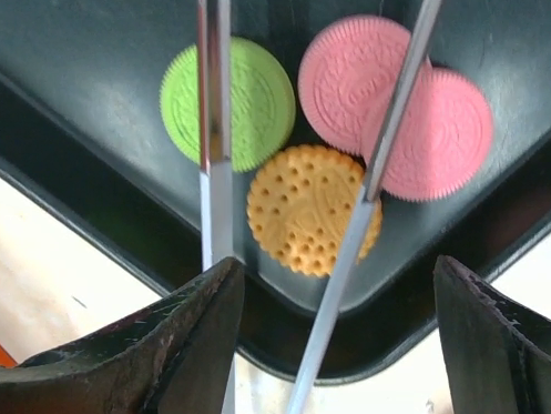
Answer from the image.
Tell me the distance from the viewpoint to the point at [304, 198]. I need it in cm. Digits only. 16.8
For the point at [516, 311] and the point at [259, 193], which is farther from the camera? point at [259, 193]
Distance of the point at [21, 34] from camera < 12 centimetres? nope
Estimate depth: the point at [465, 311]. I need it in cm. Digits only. 10.7
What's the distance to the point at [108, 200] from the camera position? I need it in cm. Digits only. 18.2
